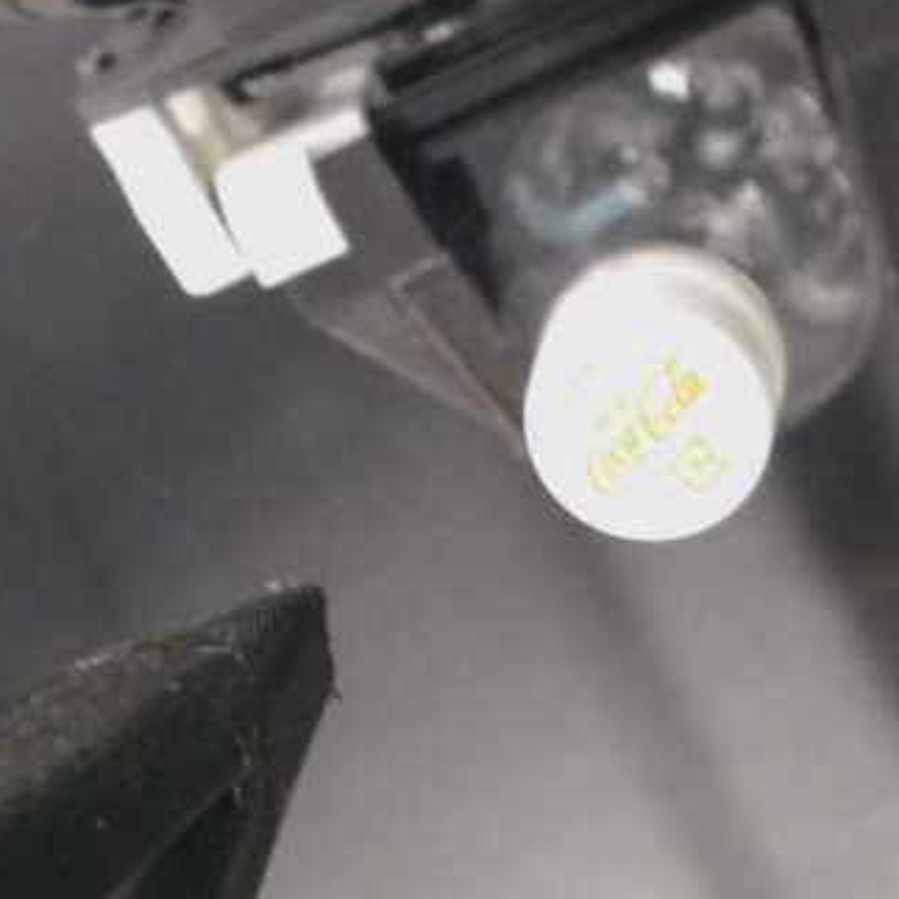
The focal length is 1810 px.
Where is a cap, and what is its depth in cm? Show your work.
Position in the image: (652, 432)
Edges: (619, 538), (690, 252)
Apparent span = sqrt((690 - 619)**2 + (538 - 252)**2) = 295 px
Physical span ~ 3.8 cm
Distance from the camera = focal length * physical span / apparent span = 1810 * 3.8 / 295 = 23.3 cm
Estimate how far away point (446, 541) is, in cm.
43.8
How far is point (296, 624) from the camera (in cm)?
14.4
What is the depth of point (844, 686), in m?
0.440
